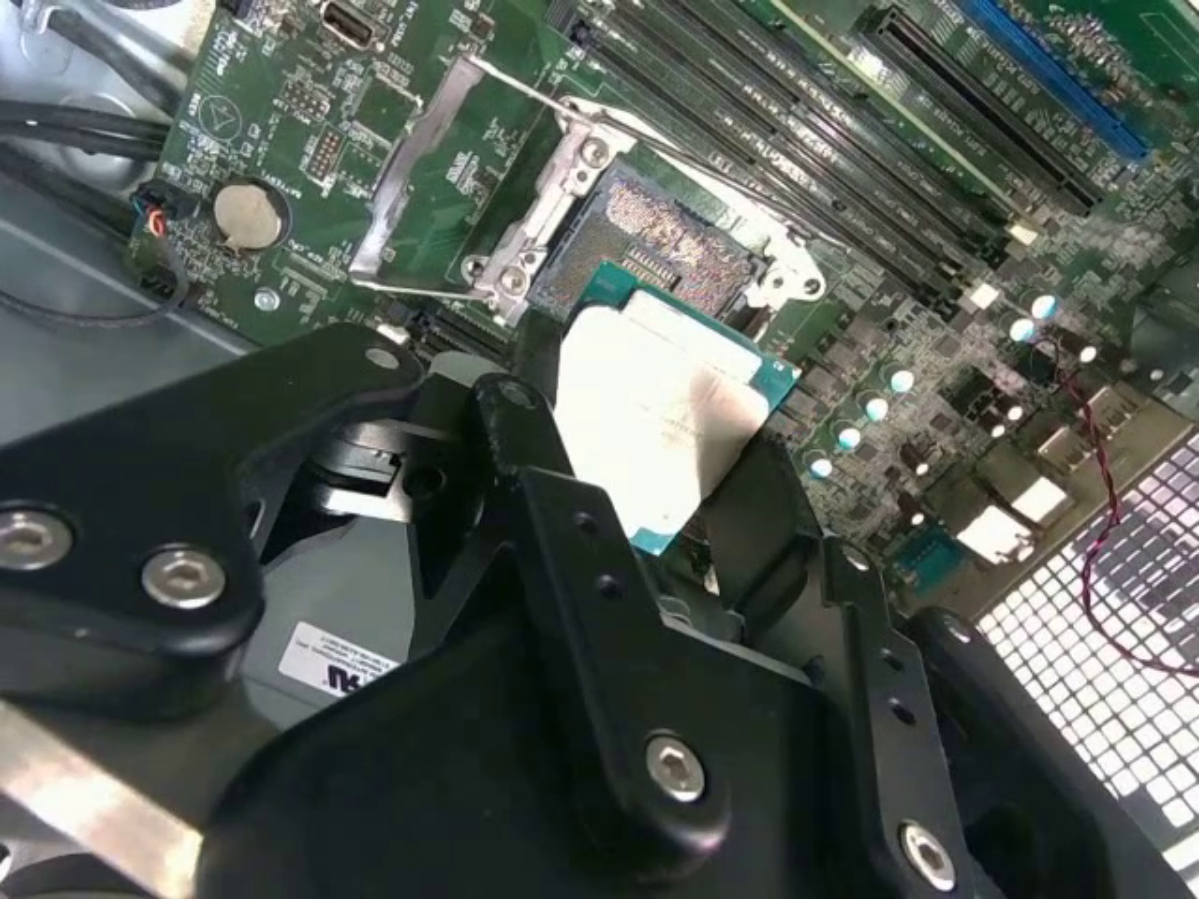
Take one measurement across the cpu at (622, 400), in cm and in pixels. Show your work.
True size ~ 4.0 cm
Opposite edges: (560, 363), (730, 466)
Size in the image = sqrt((730 - 560)**2 + (466 - 363)**2) = 199 px
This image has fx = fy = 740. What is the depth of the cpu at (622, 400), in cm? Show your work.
Depth = focal length * true size / size in the image = 740 * 4.0 / 199 = 14.9 cm
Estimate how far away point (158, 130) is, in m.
0.229
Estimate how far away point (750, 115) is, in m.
0.216
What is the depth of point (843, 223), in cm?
23.2
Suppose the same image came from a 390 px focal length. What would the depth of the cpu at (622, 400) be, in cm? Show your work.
Depth = focal length * true size / size in the image = 390 * 4.0 / 199 = 7.8 cm
